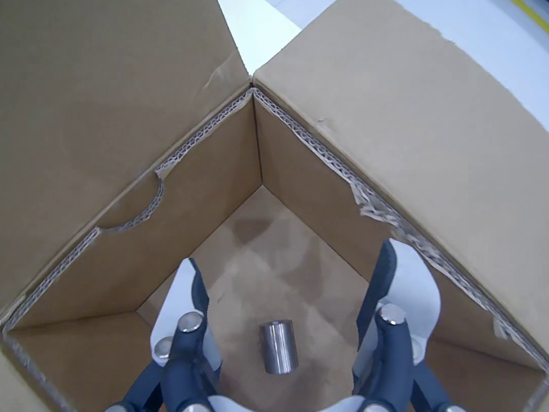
### Looking at the gripper camera image, is the steel cylinder narrower than 8 cm? Yes or no?
Yes.

### What 3D move in camera directions (left/right, up/down, forward/back) takes the cardboard box at (x=209, y=204) to the position of the steel cylinder at (x=279, y=347)? I need it in centimetres.
6.9 cm to the right, 14.5 cm down and 1.0 cm forward.

